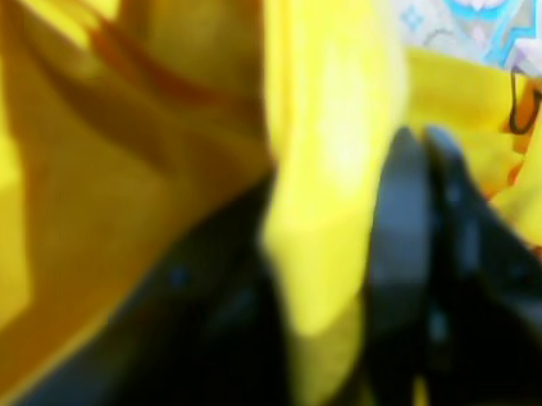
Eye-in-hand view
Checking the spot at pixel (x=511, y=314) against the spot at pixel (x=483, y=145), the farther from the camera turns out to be the spot at pixel (x=483, y=145).
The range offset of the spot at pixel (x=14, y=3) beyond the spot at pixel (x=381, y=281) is 84mm.
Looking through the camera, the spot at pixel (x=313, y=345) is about 99mm away.
